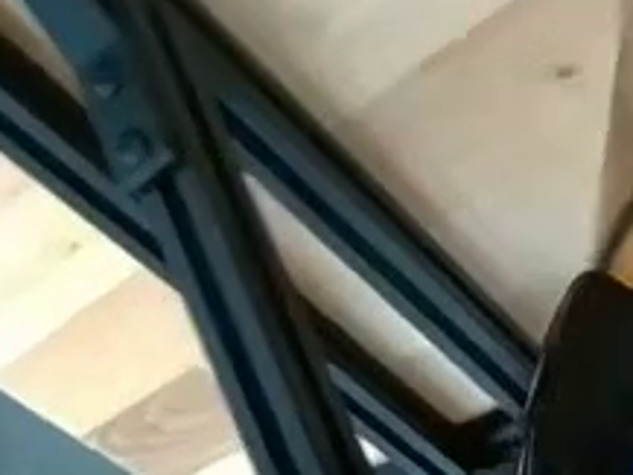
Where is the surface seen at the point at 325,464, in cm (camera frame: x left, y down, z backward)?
(-0.3, 6.2, -25.4)

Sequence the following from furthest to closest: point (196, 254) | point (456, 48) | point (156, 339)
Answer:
point (156, 339), point (456, 48), point (196, 254)

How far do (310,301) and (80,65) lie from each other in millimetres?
140

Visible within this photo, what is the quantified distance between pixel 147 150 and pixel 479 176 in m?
0.130

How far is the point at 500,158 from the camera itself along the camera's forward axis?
33.9cm

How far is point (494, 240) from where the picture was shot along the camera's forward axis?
1.194 feet

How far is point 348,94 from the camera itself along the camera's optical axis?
0.327 meters

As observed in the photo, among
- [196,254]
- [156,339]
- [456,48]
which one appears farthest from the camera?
[156,339]

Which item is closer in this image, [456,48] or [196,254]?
[196,254]

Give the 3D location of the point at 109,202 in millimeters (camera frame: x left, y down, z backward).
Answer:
(73, -12, -354)

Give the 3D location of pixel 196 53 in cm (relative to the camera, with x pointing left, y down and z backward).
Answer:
(3.4, -5.3, -28.8)

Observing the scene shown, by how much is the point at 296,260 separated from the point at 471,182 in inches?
2.89

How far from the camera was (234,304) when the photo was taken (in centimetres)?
26.4

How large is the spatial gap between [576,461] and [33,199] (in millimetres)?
293

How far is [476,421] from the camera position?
16.18 inches

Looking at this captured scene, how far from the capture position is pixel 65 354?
1.373 feet

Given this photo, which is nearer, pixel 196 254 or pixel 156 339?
pixel 196 254

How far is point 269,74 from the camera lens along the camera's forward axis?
0.324m

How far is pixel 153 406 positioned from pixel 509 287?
0.567 ft

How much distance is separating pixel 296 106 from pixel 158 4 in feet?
0.227

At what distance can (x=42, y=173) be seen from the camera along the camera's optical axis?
34.2 centimetres

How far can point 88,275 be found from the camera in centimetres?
38.5
